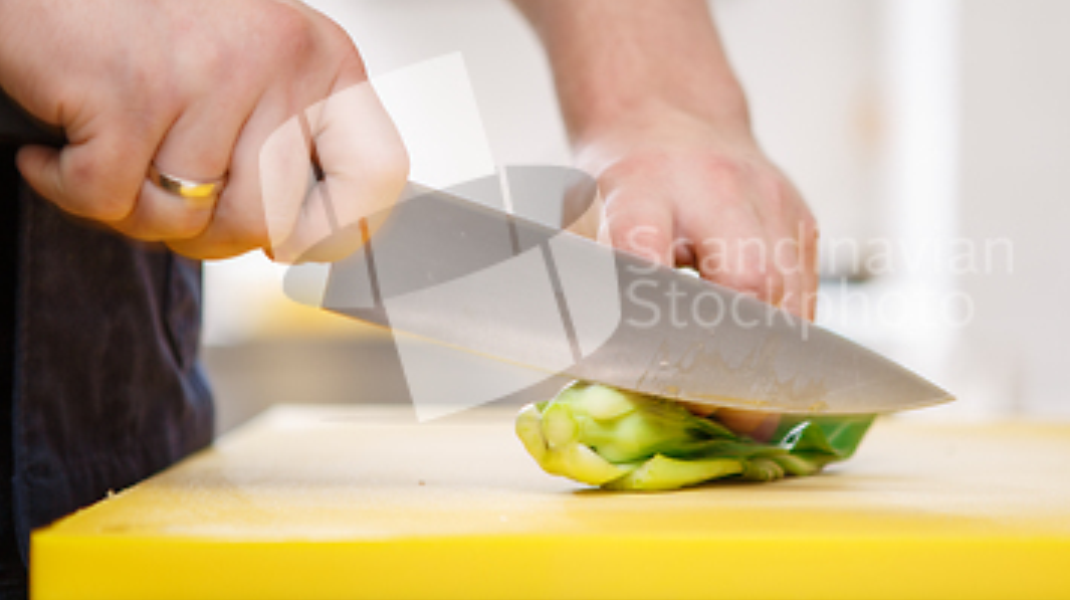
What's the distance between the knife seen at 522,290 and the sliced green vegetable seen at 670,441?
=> 0.065 m
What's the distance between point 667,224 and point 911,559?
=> 0.155 m
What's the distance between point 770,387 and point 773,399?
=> 0.004 m
